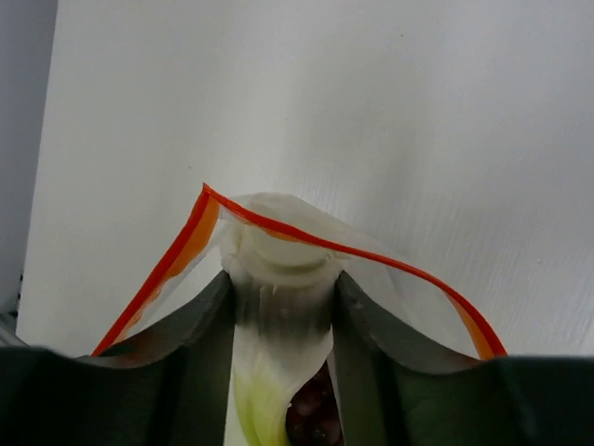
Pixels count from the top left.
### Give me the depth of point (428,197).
258 millimetres.

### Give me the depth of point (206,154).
351 millimetres.

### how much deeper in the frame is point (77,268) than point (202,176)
100 millimetres.

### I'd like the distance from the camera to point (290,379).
142 millimetres.

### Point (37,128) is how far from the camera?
528 millimetres.

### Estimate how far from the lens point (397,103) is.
267 millimetres.

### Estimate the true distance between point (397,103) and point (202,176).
188 millimetres.

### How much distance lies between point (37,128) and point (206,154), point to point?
344 millimetres.

